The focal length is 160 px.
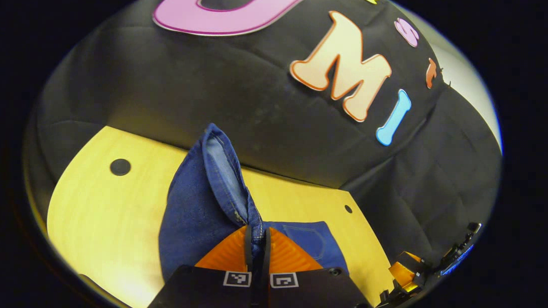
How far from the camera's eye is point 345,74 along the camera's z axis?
31.8 cm

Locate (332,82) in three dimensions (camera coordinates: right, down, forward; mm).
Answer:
(140, -193, 326)

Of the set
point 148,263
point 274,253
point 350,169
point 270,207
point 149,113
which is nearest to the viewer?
point 274,253

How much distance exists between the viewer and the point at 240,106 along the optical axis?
324 mm

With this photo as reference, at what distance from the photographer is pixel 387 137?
21.33 inches

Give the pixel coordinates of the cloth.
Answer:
(202, 205)

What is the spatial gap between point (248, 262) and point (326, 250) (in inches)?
15.45

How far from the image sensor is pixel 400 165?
64.9 centimetres

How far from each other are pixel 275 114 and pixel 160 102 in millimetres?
263

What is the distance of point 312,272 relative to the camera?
0.189 ft

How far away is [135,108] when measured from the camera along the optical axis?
251 mm

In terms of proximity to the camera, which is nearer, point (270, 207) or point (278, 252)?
point (278, 252)

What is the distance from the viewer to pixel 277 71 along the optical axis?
28.5 centimetres

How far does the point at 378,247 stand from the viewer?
0.49 meters

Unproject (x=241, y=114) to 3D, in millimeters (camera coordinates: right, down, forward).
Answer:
(-70, -100, 341)

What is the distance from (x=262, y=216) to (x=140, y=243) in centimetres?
29.5

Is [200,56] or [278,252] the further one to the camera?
[200,56]

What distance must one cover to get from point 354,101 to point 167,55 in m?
0.46
